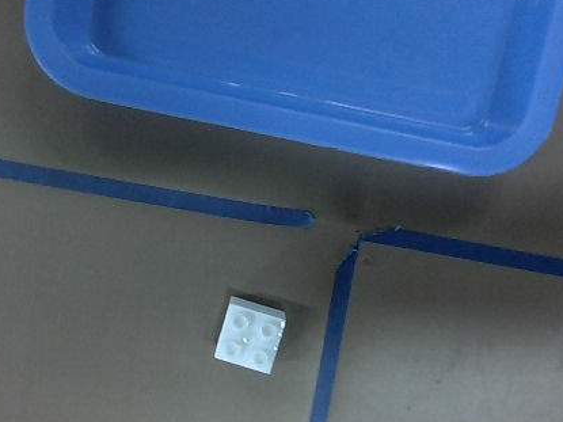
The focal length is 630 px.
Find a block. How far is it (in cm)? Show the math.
Position in the image: (251, 337)
Edge pixels: (241, 366), (260, 303)
Size in the image = sqrt((260 - 241)^2 + (366 - 303)^2) = 66 px
Real size: about 3.6 cm
Distance = focal length * real size / size in the image = 630 * 3.6 / 66 = 34.4 cm
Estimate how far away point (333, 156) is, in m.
0.329
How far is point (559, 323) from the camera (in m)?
0.342
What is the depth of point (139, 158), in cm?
32.9
